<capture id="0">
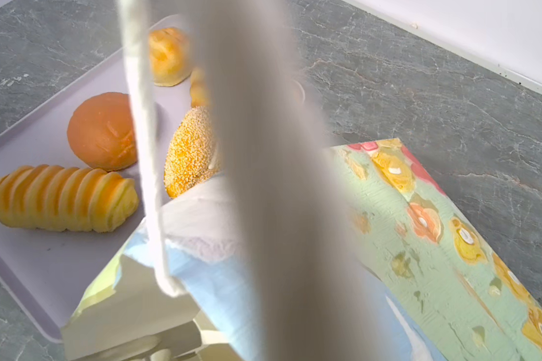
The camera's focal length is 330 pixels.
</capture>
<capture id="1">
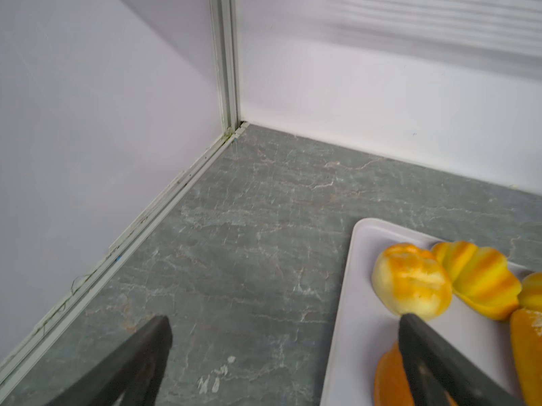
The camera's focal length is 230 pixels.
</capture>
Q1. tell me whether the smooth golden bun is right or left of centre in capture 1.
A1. right

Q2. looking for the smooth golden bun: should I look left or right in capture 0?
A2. left

